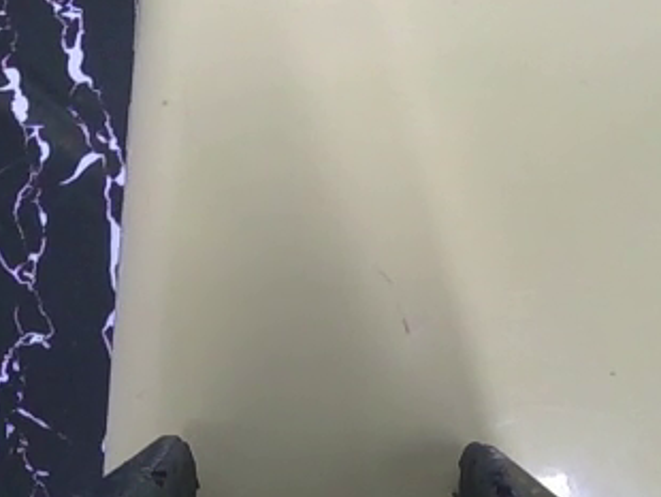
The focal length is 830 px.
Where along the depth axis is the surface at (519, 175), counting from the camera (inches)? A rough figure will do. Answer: ~6 inches.
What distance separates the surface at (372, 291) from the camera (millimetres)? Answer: ~160 millimetres.
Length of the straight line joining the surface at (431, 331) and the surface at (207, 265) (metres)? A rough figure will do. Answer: ~0.05 metres.
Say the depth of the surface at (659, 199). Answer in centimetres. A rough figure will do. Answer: ~16 centimetres.
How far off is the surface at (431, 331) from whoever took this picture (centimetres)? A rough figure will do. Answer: ~16 centimetres.
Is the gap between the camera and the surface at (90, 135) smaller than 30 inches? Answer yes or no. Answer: Yes.
